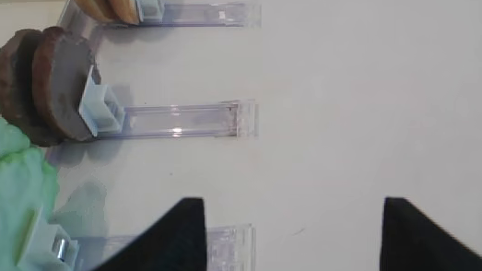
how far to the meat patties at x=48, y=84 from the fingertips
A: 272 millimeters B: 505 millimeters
A
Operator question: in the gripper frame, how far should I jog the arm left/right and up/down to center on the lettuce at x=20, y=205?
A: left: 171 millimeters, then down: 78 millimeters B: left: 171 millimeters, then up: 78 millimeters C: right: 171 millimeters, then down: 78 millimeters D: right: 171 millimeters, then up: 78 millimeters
A
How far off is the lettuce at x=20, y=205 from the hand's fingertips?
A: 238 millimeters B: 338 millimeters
A
